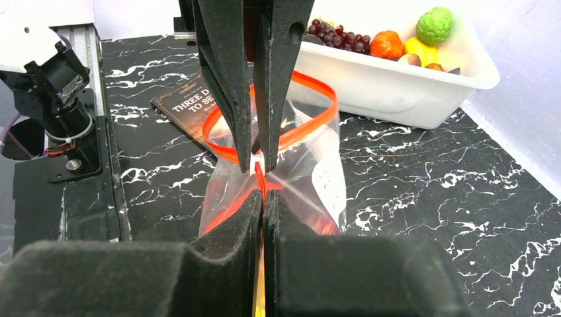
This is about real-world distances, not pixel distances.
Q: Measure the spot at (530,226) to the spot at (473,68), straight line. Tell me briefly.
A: Roughly 11.4 inches.
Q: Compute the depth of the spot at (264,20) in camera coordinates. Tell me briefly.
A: Estimated at 5.5 inches.
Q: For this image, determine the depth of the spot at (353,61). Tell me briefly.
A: Around 17.8 inches.
